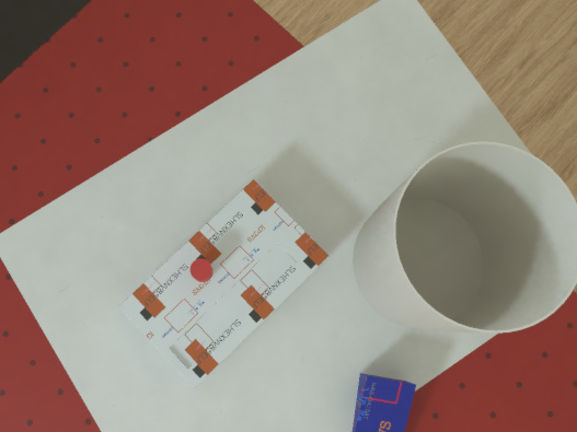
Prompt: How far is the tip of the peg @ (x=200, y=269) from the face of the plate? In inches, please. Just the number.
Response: 1

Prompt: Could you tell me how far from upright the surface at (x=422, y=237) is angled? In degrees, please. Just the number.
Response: 90

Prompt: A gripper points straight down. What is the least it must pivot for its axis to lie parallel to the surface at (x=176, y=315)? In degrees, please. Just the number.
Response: 90

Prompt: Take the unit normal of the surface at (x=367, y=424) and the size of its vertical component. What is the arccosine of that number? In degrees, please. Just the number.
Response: 28

